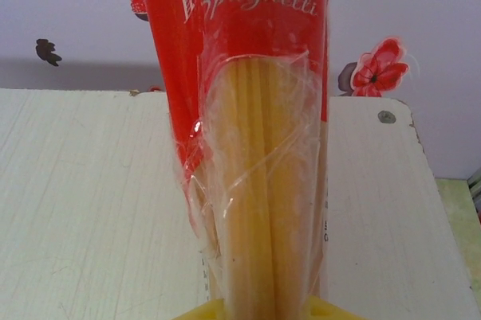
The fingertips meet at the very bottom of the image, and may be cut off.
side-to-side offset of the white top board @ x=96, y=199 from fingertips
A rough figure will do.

Left by 91 millimetres.

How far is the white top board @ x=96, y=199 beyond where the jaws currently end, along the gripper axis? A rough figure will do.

85 millimetres.

